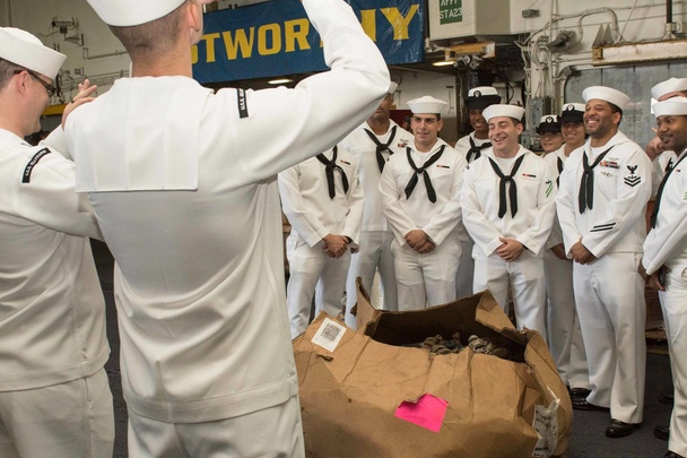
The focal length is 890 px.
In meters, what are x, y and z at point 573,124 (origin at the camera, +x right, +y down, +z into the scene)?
(1.51, -0.68, 5.78)

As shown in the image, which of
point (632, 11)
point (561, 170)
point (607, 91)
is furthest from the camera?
point (632, 11)

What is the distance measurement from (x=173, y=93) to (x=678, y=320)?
329 cm

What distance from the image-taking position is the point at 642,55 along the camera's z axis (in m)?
7.38

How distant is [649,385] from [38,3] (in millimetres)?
18024

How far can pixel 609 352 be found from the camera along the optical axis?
16.7 feet

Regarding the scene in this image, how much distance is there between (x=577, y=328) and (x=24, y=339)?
4277 millimetres

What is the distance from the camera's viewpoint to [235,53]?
1328 centimetres

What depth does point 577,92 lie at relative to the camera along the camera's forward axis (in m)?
9.85

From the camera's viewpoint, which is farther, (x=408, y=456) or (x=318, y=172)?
(x=318, y=172)

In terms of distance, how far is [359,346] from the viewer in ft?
12.8

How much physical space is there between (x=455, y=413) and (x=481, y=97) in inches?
188

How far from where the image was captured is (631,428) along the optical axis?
4674 mm

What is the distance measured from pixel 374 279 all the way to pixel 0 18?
689 inches

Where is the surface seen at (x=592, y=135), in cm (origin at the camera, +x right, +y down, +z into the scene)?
(141, -53, 498)

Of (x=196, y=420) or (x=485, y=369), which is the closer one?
(x=196, y=420)

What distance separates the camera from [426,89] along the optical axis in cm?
1288

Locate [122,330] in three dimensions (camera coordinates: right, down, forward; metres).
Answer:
(-0.47, 0.22, 1.93)

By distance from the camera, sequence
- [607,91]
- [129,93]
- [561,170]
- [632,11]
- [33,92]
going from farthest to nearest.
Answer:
1. [632,11]
2. [561,170]
3. [607,91]
4. [33,92]
5. [129,93]

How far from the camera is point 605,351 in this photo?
509cm

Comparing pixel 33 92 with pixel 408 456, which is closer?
pixel 33 92

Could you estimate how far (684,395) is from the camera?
4.22 meters

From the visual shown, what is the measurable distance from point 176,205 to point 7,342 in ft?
2.91
